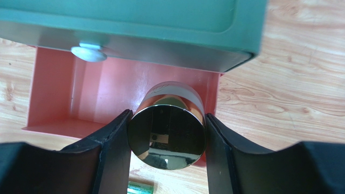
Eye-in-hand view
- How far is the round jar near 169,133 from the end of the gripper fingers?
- Roughly 4cm.
